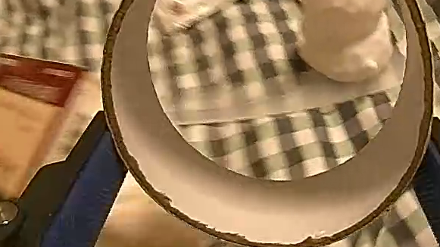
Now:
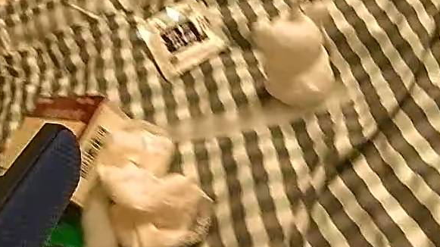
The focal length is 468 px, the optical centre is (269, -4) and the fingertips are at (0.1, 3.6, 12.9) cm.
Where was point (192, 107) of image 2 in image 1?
[202, 74]
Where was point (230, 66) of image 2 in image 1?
[251, 20]
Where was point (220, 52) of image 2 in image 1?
[238, 0]
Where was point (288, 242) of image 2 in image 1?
out of view
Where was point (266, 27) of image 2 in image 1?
out of view
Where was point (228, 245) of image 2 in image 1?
out of view
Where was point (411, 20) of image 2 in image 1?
out of view
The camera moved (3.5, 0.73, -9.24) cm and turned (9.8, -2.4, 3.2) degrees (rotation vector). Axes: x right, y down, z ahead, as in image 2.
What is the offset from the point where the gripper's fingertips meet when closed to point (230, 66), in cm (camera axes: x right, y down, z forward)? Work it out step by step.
In image 1: (251, 20)
Lens distortion: small
Without the rotation = (251, 20) rotated by (-9.8, 2.4, -3.2) degrees = (274, 102)
Shift in x = 274 - 230 = 44 px
Pixels from centre = 274 - 269 = 5 px
Depth = (focal length × move right - pixels from centre × move ahead) / shift = (468 × 3.5 - 5 × (-9.24)) / 44 = (1638 - (-46.2)) / 44 = 1684.2 / 44 = 38.3 cm
Right of the camera = (x - centre x) × depth / focal length = (230 - 269) × 38.3 / 468 = -3.2 cm
Down from the camera = (y - centre y) × depth / focal length = (66 - (-4)) × 38.3 / 468 = 5.7 cm
From the fingertips = (right, down, depth) - fingertips = (-3.2, 5.7, 38.3) - (0.1, 3.6, 12.9) = (-3.3, 2.1, 25.4) cm
Between the fingers? no
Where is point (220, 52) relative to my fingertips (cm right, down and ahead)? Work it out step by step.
In image 1: (238, 0)
Lens distortion: small
Without the rotation = (238, 0) rotated by (-9.8, 2.4, -3.2) degrees = (260, 82)
Shift in x = 260 - 220 = 40 px
Pixels from centre = 260 - 269 = -9 px
Depth = (focal length × move right - pixels from centre × move ahead) / shift = (468 × 3.5 - (-9) × (-9.24)) / 40 = (1638 - 83.16) / 40 = 1554.84 / 40 = 38.9 cm
Right of the camera = (x - centre x) × depth / focal length = (220 - 269) × 38.9 / 468 = -4.1 cm
Down from the camera = (y - centre y) × depth / focal length = (52 - (-4)) × 38.9 / 468 = 4.7 cm
From the fingertips = (right, down, depth) - fingertips = (-4.1, 4.7, 38.9) - (0.1, 3.6, 12.9) = (-4.2, 1.1, 26.0) cm
Between the fingers? no
